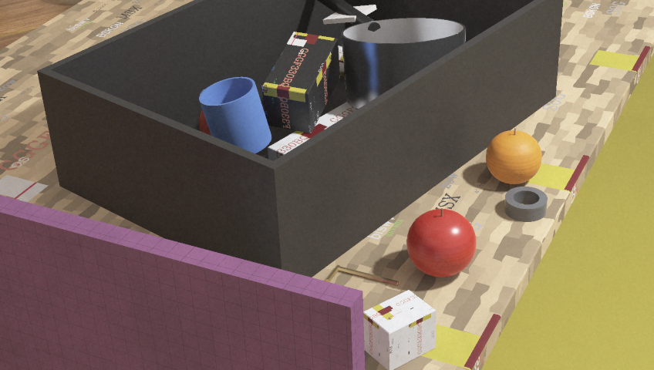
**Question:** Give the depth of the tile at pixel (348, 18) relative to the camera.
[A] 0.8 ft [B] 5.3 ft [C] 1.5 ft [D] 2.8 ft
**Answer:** B

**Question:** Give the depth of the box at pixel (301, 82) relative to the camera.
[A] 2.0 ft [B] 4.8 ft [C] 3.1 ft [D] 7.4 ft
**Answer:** B

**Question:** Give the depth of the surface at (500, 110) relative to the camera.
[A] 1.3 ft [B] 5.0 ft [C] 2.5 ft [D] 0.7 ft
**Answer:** B

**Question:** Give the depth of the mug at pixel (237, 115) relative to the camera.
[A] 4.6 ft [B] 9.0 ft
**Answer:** A

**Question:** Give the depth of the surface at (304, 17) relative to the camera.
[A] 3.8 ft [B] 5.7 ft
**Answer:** B

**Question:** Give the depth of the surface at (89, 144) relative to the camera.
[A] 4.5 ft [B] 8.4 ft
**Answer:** A

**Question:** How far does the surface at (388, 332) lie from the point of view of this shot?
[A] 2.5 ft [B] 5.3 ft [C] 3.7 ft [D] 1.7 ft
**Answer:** C

